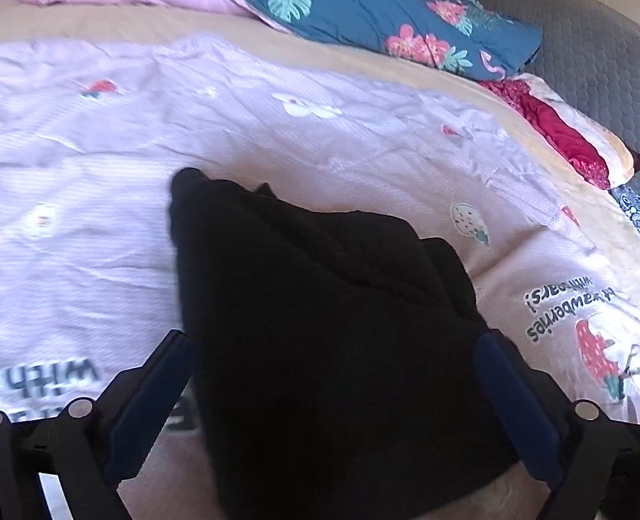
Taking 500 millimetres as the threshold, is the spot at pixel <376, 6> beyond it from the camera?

Yes

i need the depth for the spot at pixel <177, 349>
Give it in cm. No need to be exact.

Depth: 10 centimetres.

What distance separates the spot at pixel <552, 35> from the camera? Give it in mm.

I'd say 1047 millimetres.

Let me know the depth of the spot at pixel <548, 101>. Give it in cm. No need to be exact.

The depth is 91 centimetres.

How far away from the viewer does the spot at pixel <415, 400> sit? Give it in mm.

It's roughly 180 millimetres from the lens.

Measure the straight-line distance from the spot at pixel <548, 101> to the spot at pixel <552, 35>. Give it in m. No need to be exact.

approx 0.51 metres

